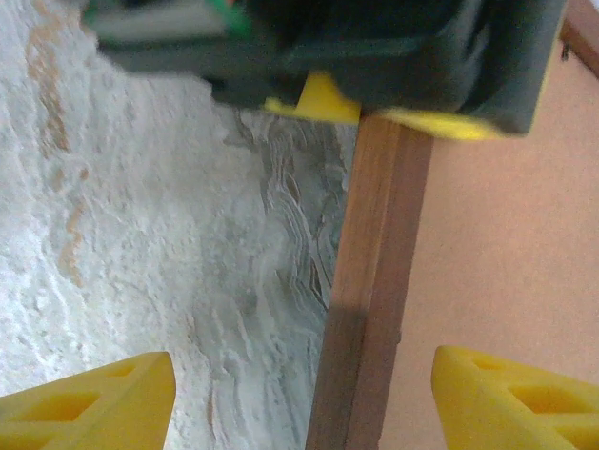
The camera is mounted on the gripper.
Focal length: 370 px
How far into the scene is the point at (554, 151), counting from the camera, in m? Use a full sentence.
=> Seen from the camera, the point at (554, 151) lies at a depth of 0.16m.
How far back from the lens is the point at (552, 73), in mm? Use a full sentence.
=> The point at (552, 73) is at a depth of 156mm.
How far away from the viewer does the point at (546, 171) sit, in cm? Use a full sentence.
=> Measured from the camera, the point at (546, 171) is 16cm away.
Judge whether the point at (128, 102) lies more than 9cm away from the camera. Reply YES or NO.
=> YES
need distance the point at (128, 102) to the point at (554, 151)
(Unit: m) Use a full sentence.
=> The point at (128, 102) and the point at (554, 151) are 0.19m apart.
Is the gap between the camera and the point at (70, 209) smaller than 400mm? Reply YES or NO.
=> YES
